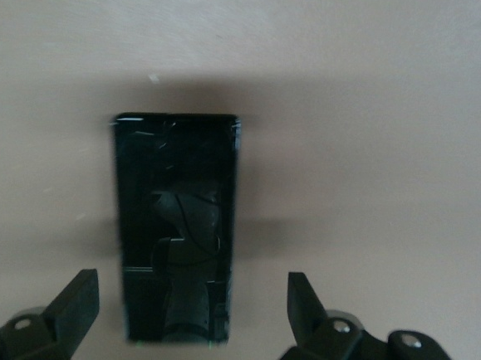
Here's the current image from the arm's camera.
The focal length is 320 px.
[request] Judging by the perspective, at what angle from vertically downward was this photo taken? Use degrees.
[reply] Approximately 21°
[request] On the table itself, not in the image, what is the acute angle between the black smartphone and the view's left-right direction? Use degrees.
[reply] Approximately 87°
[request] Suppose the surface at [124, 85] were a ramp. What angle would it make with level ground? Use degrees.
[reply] Approximately 0°
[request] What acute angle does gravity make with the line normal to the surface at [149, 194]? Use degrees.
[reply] Approximately 4°
